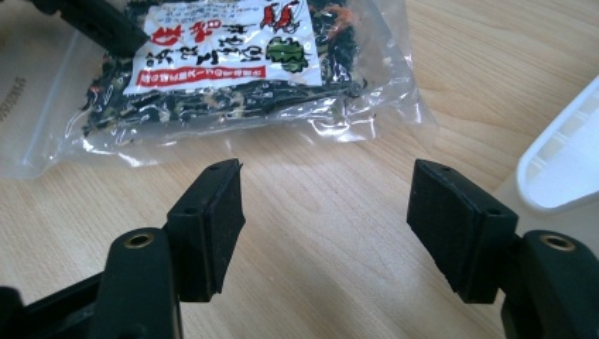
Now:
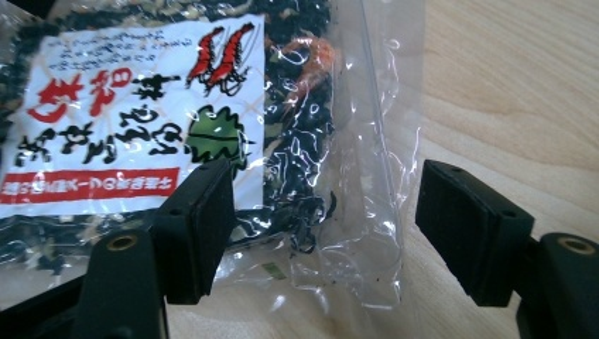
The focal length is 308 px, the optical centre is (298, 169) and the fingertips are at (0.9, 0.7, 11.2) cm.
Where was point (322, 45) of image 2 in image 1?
[345, 10]
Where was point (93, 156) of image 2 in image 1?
[203, 61]
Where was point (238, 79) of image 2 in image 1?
[294, 26]
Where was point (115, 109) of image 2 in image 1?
[214, 38]
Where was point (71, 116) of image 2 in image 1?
[182, 42]
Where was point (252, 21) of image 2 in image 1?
out of view
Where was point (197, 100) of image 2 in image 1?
[269, 35]
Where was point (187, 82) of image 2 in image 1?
[260, 26]
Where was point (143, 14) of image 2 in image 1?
out of view
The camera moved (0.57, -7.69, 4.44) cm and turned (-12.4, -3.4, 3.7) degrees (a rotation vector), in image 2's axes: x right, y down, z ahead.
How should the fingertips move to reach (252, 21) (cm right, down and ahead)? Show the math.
Match in image 1: out of view, so can't triangulate
Estimated depth ≈ 14.7 cm
Right of the camera = (x - centre x) × depth / focal length = (252 - 298) × 14.7 / 308 = -2.2 cm
Down from the camera = (y - centre y) × depth / focal length = (21 - 169) × 14.7 / 308 = -7.1 cm
From the fingertips = (right, down, depth) - fingertips = (-2.2, -7.1, 14.7) - (0.9, 0.7, 11.2) = (-3.1, -7.8, 3.5) cm
Between the fingers? no
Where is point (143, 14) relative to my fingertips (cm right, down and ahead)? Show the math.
Match in image 1: out of view, so can't triangulate
Estimated depth ≈ 15.6 cm
Right of the camera ≈ -8.0 cm
Down from the camera ≈ -7.9 cm
From the fingertips = (right, down, depth) - fingertips = (-8.0, -7.9, 15.6) - (0.9, 0.7, 11.2) = (-8.9, -8.6, 4.4) cm
Between the fingers? no
